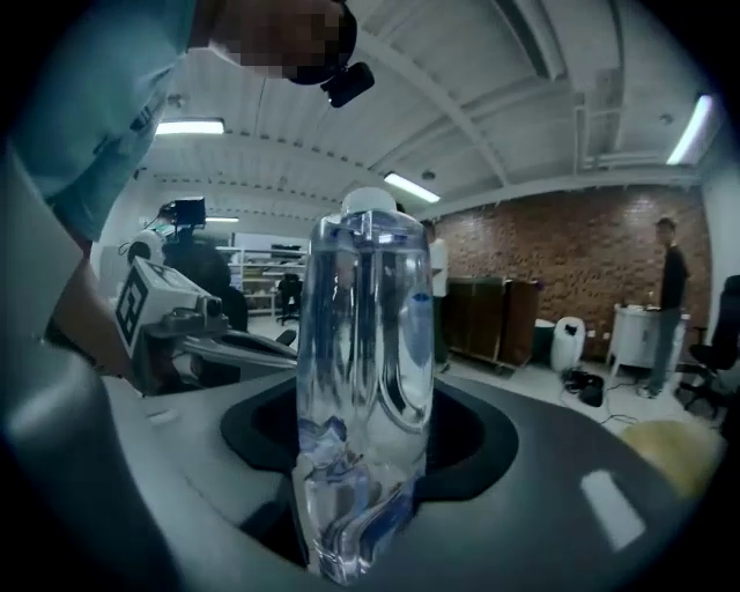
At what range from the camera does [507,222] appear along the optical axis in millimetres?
2423

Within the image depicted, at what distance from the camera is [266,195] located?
3300mm

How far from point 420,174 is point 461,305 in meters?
2.440

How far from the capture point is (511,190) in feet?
7.453

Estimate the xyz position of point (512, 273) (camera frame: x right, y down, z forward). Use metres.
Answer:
(2.404, -0.295, 2.414)

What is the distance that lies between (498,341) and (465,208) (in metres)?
2.678

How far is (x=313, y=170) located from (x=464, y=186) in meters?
2.940

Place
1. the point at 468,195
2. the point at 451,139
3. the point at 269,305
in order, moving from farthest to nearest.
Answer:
the point at 269,305 > the point at 468,195 > the point at 451,139

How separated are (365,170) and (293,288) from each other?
117.17 inches

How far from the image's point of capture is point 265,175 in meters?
2.649

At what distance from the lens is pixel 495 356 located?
162.4 cm

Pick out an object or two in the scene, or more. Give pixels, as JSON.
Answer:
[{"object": "clear water bottle", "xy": [364, 380]}]

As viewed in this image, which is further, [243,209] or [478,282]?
[243,209]

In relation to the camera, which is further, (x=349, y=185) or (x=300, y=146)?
(x=349, y=185)

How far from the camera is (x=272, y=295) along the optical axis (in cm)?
495.1

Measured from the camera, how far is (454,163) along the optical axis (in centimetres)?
231.3

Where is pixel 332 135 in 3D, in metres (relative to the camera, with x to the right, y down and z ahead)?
(-0.488, -2.100, 1.868)

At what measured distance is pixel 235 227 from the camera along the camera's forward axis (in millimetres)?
4470
